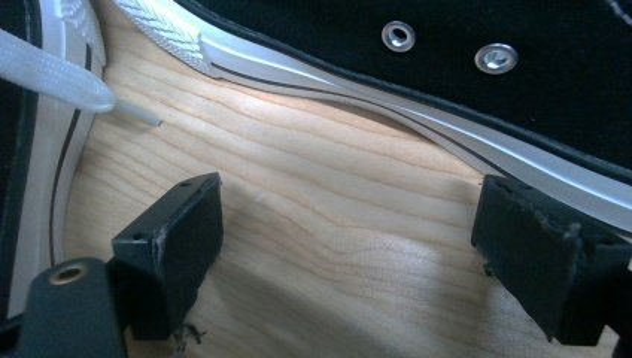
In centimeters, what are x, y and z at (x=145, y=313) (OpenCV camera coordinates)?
(-3.5, 2.8, 6.6)

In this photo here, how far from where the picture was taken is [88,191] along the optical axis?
11.6 cm

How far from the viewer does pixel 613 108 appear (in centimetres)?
7.1

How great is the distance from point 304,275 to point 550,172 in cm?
7.9

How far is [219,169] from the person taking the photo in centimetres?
11.8

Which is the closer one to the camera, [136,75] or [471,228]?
[471,228]

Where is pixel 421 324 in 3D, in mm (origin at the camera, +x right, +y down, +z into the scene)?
(33, 45, 100)

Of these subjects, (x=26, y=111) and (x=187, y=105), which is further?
(x=187, y=105)

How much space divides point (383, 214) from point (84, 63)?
0.125m

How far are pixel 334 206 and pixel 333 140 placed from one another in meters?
0.026

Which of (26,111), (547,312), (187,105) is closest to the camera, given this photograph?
(547,312)

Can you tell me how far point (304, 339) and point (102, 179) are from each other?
91mm

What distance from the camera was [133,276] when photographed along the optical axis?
64mm

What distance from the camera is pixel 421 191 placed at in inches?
4.44

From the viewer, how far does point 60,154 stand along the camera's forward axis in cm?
10.8

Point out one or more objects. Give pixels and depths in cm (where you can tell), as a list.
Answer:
- black-and-white sneaker [464,67]: 7.8 cm
- white lace [52,70]

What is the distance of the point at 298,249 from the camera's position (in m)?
0.108

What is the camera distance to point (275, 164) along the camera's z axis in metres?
0.118
